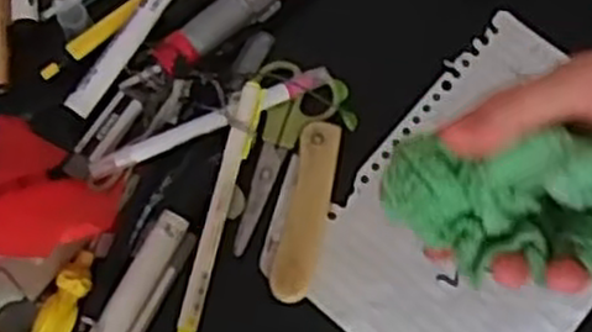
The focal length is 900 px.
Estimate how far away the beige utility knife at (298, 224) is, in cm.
49.6
